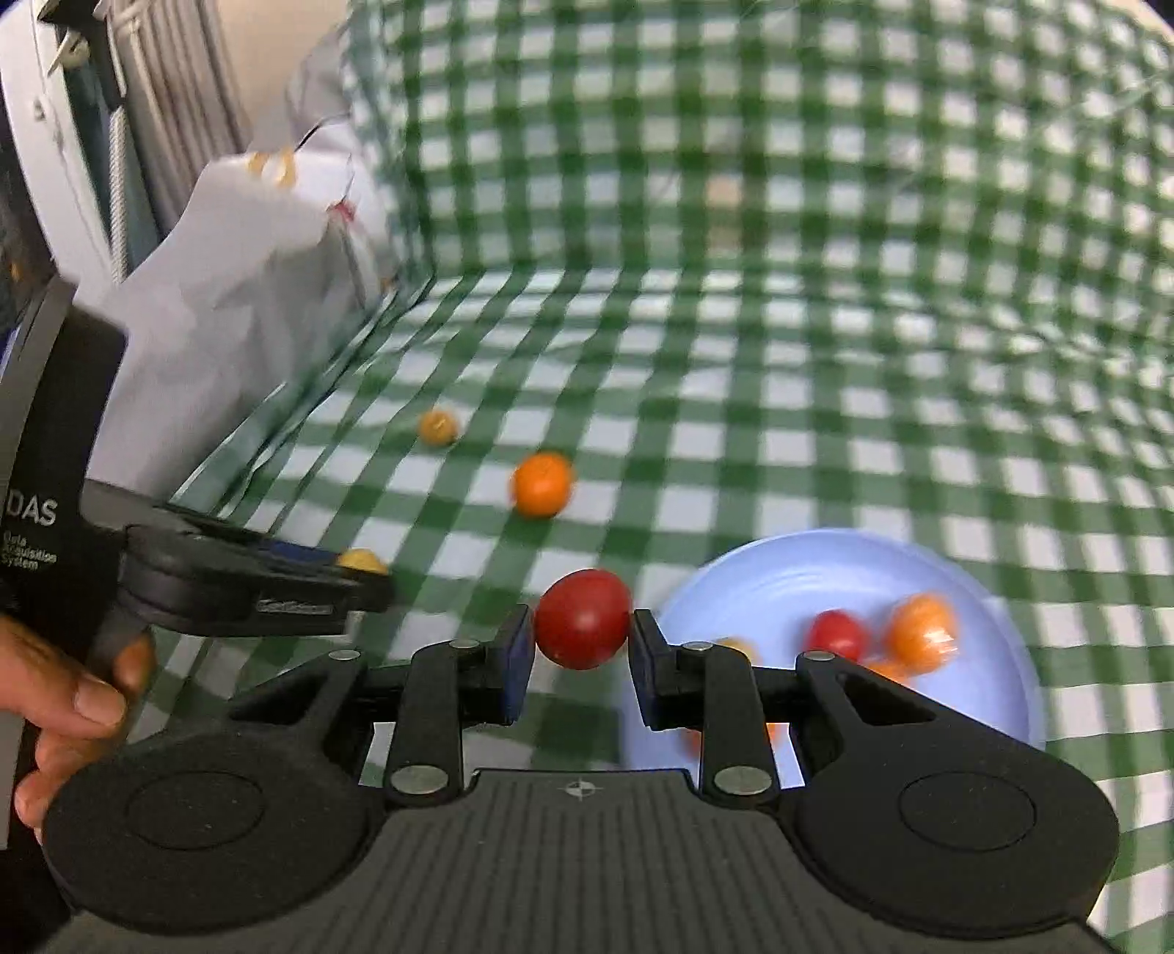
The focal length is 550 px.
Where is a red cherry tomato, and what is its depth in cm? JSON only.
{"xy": [582, 618], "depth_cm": 13.6}
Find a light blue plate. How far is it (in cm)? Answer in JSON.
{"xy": [777, 579], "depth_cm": 26.6}
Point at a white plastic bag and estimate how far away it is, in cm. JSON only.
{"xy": [243, 293], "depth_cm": 37.5}
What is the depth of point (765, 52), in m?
0.363
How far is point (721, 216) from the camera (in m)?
0.481
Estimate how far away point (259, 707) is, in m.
0.068
